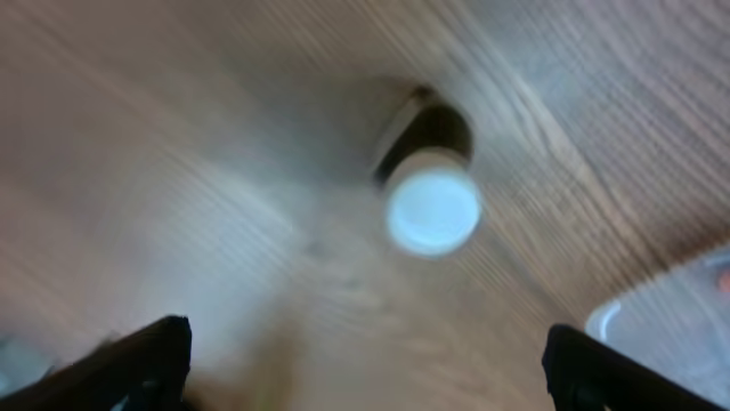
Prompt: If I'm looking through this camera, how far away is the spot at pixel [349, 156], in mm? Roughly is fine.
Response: It's about 226 millimeters away.

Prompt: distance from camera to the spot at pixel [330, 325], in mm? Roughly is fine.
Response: 282 millimeters from the camera.

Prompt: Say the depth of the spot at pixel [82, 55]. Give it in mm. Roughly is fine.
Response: Estimated at 214 millimeters.

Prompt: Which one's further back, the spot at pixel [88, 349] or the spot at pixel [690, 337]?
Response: It would be the spot at pixel [88, 349].

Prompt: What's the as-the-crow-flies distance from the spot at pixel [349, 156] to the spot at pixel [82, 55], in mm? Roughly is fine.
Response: roughly 166 millimeters

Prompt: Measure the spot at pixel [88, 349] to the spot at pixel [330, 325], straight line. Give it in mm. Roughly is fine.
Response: 216 millimeters

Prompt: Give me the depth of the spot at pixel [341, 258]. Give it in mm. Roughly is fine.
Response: About 256 millimeters from the camera.

